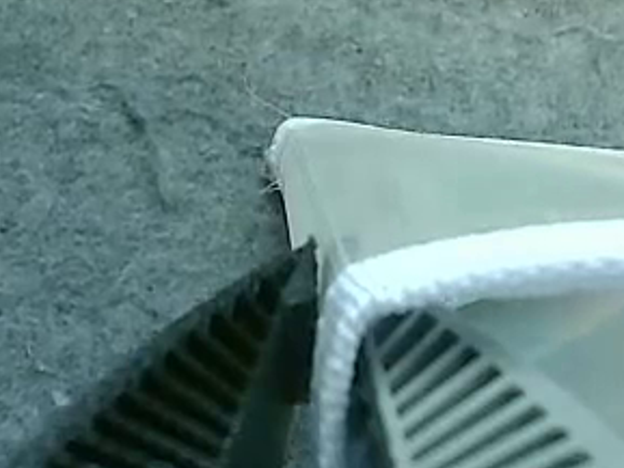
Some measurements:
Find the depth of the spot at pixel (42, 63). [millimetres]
309 mm
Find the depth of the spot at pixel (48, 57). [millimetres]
310 mm
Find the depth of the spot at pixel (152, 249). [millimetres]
301 mm
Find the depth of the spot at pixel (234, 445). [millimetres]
102 mm
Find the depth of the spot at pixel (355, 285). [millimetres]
114 mm
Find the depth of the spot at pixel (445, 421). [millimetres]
101 mm
